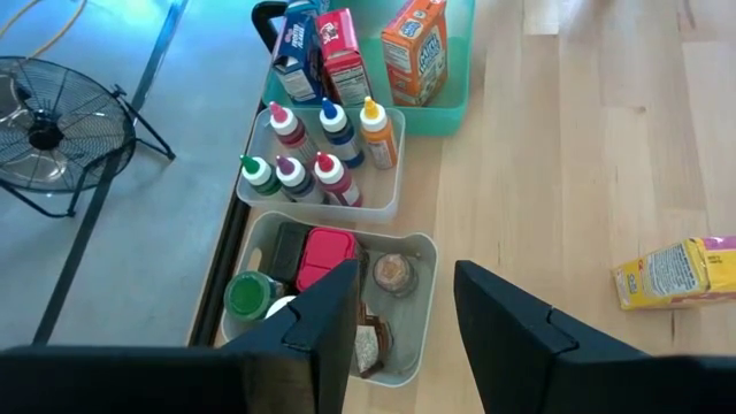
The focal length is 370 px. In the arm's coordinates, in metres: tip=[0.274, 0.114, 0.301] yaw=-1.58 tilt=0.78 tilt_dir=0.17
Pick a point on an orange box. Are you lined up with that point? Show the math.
Orange box: pixel (415, 33)
Where the gripper would land, going straight down: (436, 347)
Offset right in the image ≈ 0.005 m (measured in the arm's xy plane; from this camera angle, the point appears left of the landing spot)
Offset up in the image ≈ 0.300 m
Image right, in the arm's axes = (cos(yaw), sin(yaw)) = (cos(-1.58), sin(-1.58)) = (-0.009, -1.000)
Image up, in the arm's axes = (-sin(yaw), cos(yaw)) = (1.000, -0.009)
Move = offset right × image right + offset up × image up = 0.005 × (-0.009, -1.000) + 0.300 × (1.000, -0.009) = (0.300, -0.008) m
Goal = tip + move = (0.274, 0.114) + (0.300, -0.008) = (0.574, 0.106) m
Length of the move = √(0.300² + (-0.008)²) = 0.300 m
Lined up (within 0.02 m)? 0.300 ≥ 0.02, so no
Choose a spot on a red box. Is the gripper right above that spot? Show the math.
Red box: pixel (338, 40)
Where the gripper would land, going straight down: (436, 347)
Offset right in the image ≈ -0.077 m
Offset up in the image ≈ 0.303 m
Image right, in the arm's axes = (cos(yaw), sin(yaw)) = (cos(-1.58), sin(-1.58)) = (-0.009, -1.000)
Image up, in the arm's axes = (-sin(yaw), cos(yaw)) = (1.000, -0.009)
Move = offset right × image right + offset up × image up = -0.077 × (-0.009, -1.000) + 0.303 × (1.000, -0.009) = (0.304, 0.074) m
Goal = tip + move = (0.274, 0.114) + (0.304, 0.074) = (0.578, 0.188) m
Length of the move = √(0.304² + 0.074²) = 0.313 m
Lined up (within 0.02 m)? 0.313 ≥ 0.02, so no
